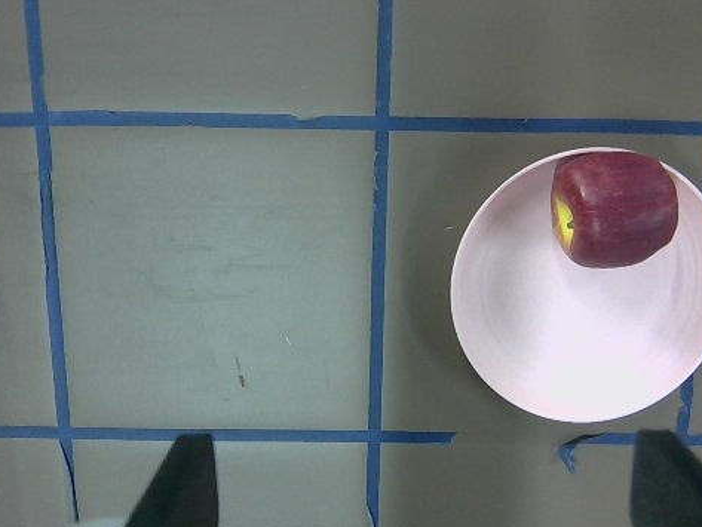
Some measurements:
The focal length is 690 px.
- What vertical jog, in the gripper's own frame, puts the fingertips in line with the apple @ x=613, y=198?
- up 33 mm
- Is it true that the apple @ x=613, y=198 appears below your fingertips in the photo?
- no
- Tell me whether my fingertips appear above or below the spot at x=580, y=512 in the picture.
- above
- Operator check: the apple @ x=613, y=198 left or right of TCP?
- right
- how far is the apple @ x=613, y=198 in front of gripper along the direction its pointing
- 278 mm
